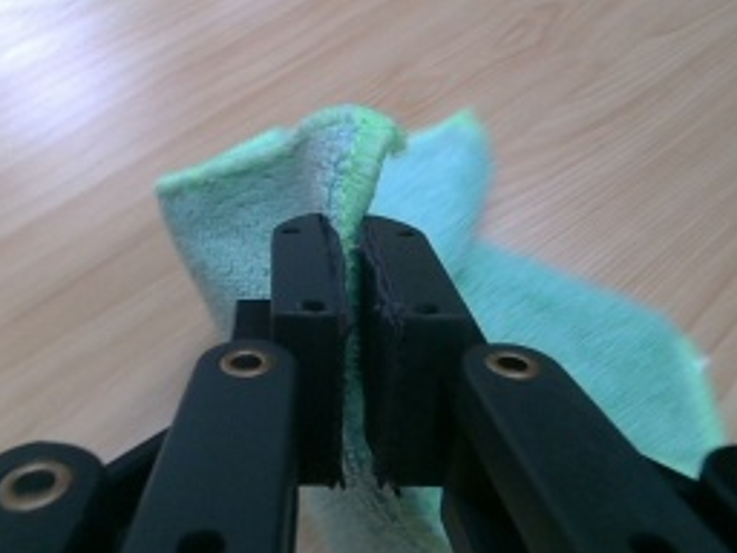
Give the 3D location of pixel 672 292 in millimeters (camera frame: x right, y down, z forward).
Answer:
(116, 6, 254)

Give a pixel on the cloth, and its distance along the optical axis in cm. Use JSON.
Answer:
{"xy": [568, 329], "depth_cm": 23.2}

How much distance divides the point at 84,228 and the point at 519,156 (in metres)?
0.189

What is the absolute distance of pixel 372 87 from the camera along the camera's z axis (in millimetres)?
302

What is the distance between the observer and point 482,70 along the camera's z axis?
31.8 cm

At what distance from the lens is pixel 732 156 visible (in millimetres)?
302

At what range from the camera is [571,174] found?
0.933ft

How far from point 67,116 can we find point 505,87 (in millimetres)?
207

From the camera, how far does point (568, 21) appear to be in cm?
34.9

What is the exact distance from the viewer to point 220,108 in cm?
28.4

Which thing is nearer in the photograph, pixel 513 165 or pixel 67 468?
pixel 67 468

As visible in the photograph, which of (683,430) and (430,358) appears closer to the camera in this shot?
(430,358)

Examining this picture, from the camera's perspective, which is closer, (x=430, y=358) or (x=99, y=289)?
(x=430, y=358)

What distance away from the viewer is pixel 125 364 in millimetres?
209

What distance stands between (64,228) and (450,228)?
0.152 m

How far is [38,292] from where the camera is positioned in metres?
0.220

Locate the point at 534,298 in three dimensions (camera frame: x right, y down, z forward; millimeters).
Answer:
(60, 8, 238)
